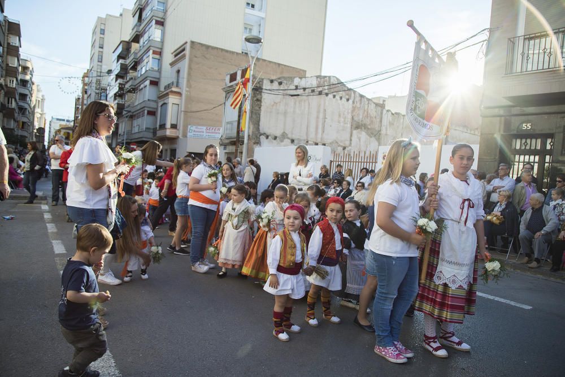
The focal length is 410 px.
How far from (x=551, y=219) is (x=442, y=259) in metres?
6.17

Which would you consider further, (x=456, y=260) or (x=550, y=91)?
(x=550, y=91)

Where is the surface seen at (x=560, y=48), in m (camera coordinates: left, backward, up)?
(-8.34, -12.34, 4.18)

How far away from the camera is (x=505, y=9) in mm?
13875

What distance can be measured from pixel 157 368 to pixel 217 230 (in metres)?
4.30

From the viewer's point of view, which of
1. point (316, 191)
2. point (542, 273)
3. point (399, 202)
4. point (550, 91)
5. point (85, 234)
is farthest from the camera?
point (550, 91)

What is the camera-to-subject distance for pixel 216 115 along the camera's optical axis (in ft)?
128

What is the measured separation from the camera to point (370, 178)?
47.8 feet

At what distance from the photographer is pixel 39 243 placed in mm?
7480

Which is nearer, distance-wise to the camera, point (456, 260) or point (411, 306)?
point (456, 260)

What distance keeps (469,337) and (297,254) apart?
83.3 inches

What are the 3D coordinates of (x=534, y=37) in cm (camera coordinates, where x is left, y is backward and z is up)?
(-791, -1294, 474)

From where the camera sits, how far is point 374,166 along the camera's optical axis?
19.1 m

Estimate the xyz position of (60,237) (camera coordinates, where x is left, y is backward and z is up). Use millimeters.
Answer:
(4403, -8148, -973)

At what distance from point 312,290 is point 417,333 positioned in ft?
4.10

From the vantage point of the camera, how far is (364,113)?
30688 millimetres

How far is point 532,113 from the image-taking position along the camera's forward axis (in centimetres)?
1287

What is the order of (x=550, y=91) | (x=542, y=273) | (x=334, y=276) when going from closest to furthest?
(x=334, y=276), (x=542, y=273), (x=550, y=91)

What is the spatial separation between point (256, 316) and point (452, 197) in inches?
97.8

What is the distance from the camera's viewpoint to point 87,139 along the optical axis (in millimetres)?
3791

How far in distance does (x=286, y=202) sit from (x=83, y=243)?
144 inches

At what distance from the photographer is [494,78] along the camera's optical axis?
13734mm

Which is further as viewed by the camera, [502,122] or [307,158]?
[502,122]
